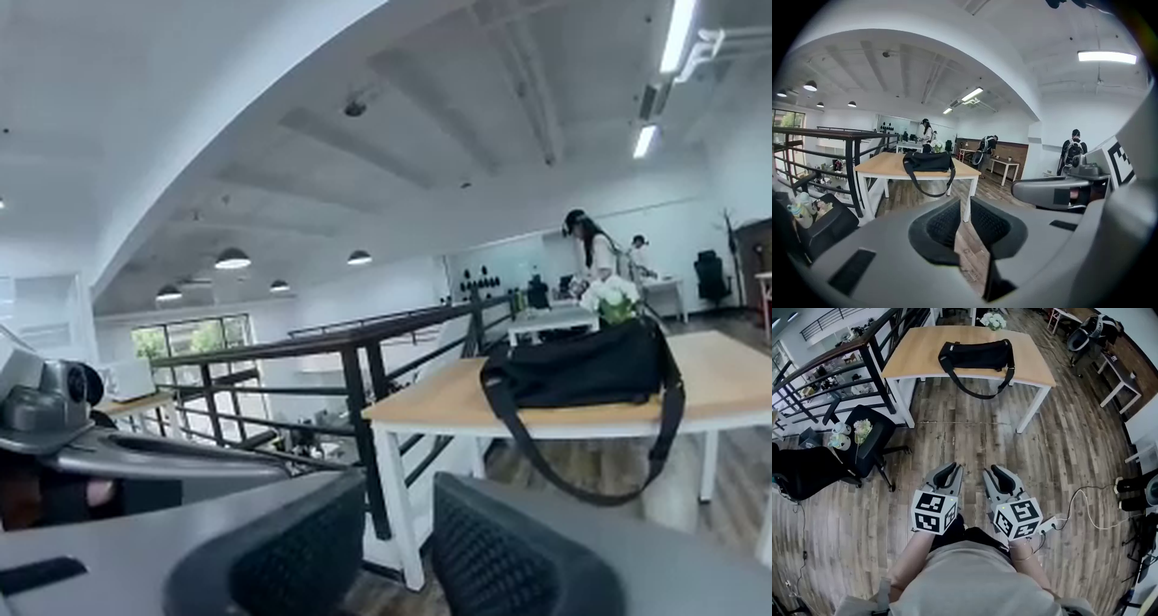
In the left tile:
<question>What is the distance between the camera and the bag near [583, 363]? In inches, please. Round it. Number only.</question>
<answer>28</answer>
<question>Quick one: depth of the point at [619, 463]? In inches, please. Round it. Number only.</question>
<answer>58</answer>
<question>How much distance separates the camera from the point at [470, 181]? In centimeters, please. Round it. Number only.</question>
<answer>623</answer>
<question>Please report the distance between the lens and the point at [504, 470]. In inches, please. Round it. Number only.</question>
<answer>68</answer>
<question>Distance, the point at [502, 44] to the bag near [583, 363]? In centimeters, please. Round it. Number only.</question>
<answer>336</answer>
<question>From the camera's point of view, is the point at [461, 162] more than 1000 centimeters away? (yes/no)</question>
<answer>no</answer>
